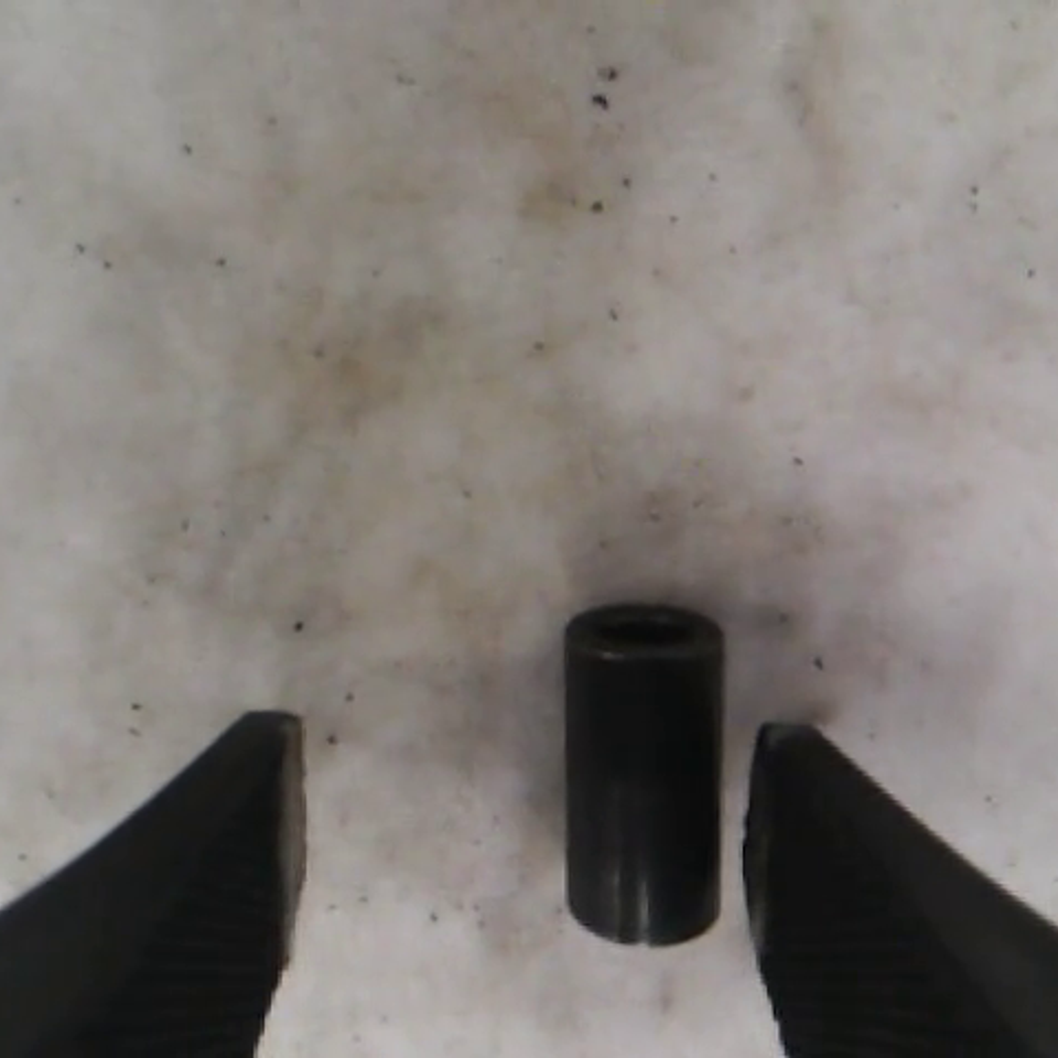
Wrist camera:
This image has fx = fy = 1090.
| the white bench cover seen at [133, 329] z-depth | 4.8 inches |
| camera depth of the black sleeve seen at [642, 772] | 4.7 inches |
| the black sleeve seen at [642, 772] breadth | 0.7 inches |
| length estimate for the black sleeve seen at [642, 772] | 1.5 inches |
